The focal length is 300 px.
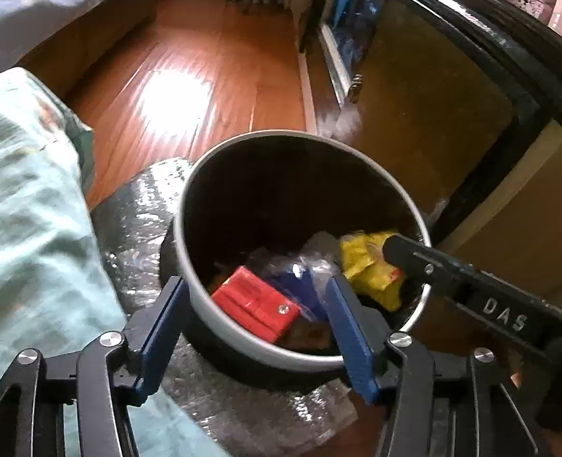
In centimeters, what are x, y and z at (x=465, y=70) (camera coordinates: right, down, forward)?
(18.6, -14.8, 22.5)

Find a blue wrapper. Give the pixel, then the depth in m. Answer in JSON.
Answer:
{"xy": [299, 289], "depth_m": 0.226}

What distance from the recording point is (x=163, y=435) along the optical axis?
101 millimetres

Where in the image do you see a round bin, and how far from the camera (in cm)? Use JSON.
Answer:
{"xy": [191, 197], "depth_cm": 20.7}

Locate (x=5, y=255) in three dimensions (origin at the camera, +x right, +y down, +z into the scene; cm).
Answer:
(-14.3, 1.8, 10.8)

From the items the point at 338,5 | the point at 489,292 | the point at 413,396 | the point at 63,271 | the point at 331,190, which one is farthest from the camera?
the point at 338,5

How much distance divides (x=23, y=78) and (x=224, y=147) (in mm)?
226

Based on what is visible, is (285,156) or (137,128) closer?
(285,156)

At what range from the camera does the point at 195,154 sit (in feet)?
2.71

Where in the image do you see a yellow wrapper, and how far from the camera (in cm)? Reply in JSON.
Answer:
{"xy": [370, 269], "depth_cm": 23.6}

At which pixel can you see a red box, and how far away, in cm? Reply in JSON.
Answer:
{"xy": [258, 303], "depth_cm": 17.1}

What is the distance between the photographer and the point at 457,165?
0.837ft

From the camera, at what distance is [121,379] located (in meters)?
0.06

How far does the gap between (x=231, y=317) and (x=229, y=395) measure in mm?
238

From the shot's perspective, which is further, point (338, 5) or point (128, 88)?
point (128, 88)

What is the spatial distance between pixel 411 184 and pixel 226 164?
22.4cm

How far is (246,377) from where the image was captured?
0.19m

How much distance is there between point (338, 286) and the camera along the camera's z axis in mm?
107

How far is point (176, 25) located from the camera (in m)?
1.32

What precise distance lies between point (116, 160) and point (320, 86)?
0.62 m

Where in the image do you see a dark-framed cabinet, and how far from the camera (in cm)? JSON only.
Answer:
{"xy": [465, 79], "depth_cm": 22.9}

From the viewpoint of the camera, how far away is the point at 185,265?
6.57 inches
